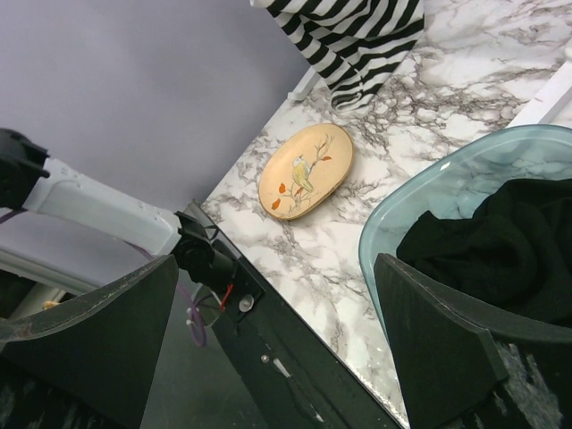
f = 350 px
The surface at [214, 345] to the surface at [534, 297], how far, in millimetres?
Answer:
475 millimetres
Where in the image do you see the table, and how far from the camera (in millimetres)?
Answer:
[296, 241], 588 millimetres
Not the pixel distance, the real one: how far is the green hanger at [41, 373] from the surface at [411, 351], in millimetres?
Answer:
I don't see the green hanger anywhere in the frame.
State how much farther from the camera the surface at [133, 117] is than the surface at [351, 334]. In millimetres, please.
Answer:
268 millimetres
